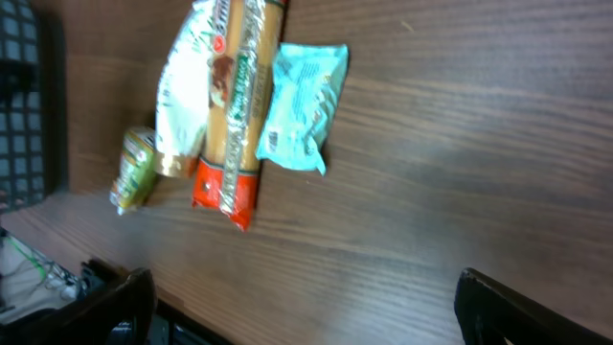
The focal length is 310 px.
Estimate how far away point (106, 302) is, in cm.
7.3
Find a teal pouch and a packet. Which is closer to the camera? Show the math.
Teal pouch: at (309, 67), depth ≈ 30.2 cm
Packet: at (132, 185), depth ≈ 42.8 cm
Comparison: 30.2 < 42.8
Closer: teal pouch
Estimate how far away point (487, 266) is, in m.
0.271
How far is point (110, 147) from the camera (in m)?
0.514
